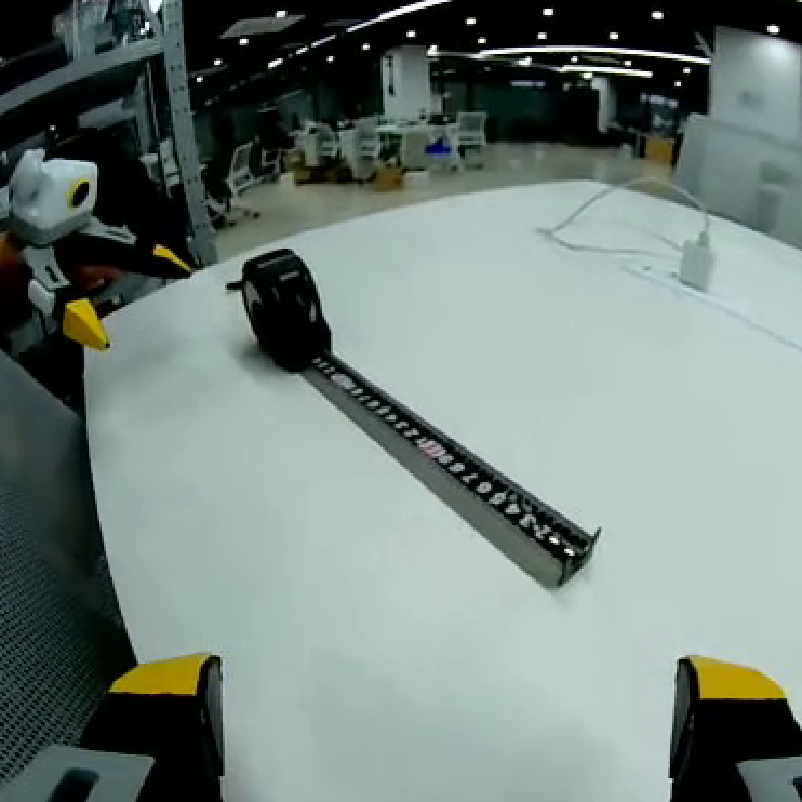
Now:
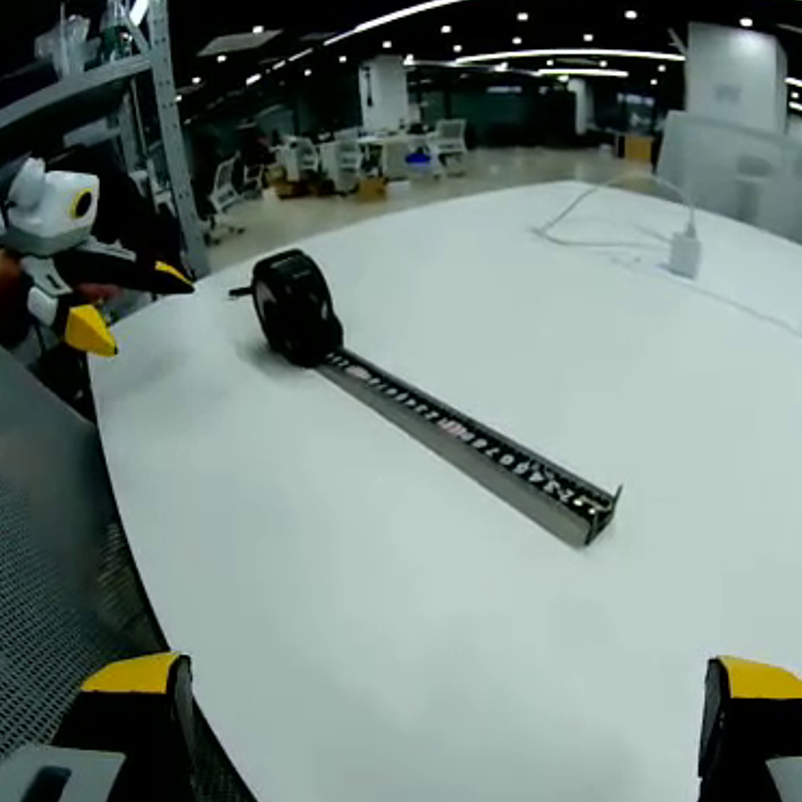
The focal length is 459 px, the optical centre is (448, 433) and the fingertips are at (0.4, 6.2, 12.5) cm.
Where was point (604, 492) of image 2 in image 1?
[582, 531]
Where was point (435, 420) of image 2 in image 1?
[414, 438]
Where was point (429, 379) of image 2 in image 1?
[414, 392]
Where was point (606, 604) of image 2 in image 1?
[578, 643]
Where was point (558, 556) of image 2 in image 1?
[531, 595]
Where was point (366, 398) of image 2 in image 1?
[348, 410]
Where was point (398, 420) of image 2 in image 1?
[378, 436]
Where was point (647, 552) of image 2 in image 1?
[623, 596]
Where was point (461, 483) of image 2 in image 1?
[438, 508]
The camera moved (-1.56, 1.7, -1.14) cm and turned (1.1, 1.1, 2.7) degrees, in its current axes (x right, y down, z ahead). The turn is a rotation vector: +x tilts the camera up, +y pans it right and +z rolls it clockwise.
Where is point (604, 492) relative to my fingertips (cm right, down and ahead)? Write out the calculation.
Same point in image 1: (582, 531)
Lens distortion: small
With the camera's turn undone = (582, 531) rotated by (-1.1, -1.1, -2.7) degrees = (578, 533)
Disparity in y = 533 − 492 = 41 px
Pixels from centre = 533 − 433 = 100 px
Depth = (focal length × move down − pixels from centre × move ahead) / disparity = (459 × 1.7 − 100 × (-1.14)) / 41 = (780.3 − (-114)) / 41 = 894.3 / 41 = 21.8 cm
Right of the camera ≈ 7.8 cm
Down from the camera ≈ 3.0 cm
From the fingertips = (right, down, depth) − fingertips = (7.8, 3.0, 21.8) − (0.4, 6.2, 12.5) = (7.4, -3.2, 9.3) cm
Is that point where the fingertips would close? no
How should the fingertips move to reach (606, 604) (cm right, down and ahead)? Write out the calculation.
Same point in image 1: (578, 643)
Lens distortion: too large to triangulate
Depth ≈ 17.7 cm
Right of the camera ≈ 6.7 cm
Down from the camera ≈ 7.3 cm
From the fingertips = (right, down, depth) − fingertips = (6.7, 7.3, 17.7) − (0.4, 6.2, 12.5) = (6.3, 1.1, 5.2) cm
Is that point where the fingertips would close? no
